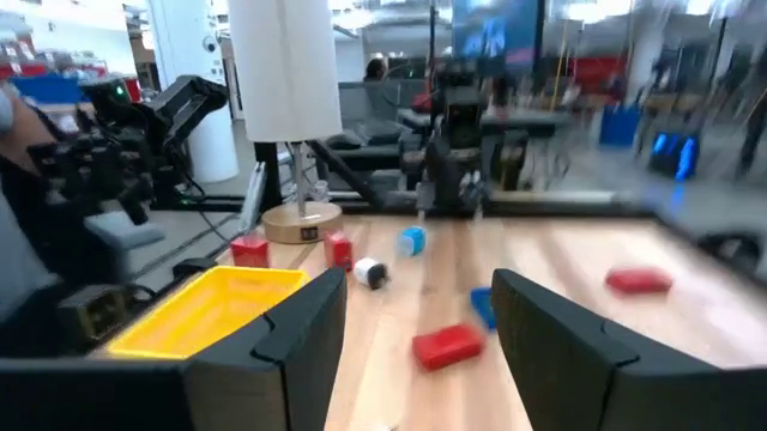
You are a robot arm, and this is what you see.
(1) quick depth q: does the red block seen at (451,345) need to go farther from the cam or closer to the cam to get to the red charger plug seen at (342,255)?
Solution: farther
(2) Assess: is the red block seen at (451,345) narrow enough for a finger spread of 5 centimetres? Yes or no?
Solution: Yes
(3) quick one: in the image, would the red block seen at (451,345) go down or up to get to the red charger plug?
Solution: up
